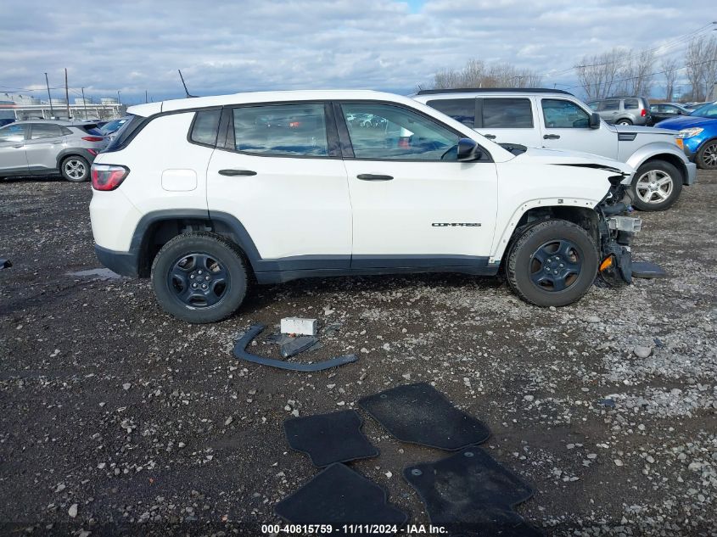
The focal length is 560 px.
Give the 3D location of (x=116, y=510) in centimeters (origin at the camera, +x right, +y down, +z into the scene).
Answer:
(-117, 117, 272)

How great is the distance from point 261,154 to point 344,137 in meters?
0.71

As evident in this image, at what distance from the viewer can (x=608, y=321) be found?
4809mm

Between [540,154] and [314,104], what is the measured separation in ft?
6.68

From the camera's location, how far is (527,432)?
3287 millimetres

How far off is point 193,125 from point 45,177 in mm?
13232

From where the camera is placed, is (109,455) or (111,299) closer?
(109,455)

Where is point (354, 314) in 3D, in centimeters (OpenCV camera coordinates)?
(-4, 41, 505)

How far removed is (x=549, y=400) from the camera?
361cm

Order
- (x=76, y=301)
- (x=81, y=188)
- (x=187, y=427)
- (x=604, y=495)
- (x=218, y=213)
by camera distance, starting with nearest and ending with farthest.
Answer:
1. (x=604, y=495)
2. (x=187, y=427)
3. (x=218, y=213)
4. (x=76, y=301)
5. (x=81, y=188)

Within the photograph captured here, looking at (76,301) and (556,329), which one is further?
(76,301)

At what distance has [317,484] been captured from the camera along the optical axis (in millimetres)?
2863

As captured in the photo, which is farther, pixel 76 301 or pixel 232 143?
pixel 76 301

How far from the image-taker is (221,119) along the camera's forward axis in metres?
4.66

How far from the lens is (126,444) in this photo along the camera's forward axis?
3.24 metres

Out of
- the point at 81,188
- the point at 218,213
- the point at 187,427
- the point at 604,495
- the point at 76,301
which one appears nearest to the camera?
the point at 604,495

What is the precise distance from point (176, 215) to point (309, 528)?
2853mm

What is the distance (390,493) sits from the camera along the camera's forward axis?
110 inches

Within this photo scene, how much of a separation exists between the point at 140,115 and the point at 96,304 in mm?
1935

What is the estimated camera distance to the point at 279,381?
393cm

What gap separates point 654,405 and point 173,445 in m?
2.94

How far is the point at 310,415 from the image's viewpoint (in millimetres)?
3518

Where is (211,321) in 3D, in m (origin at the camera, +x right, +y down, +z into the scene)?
(-1.26, 0.45, 4.84)
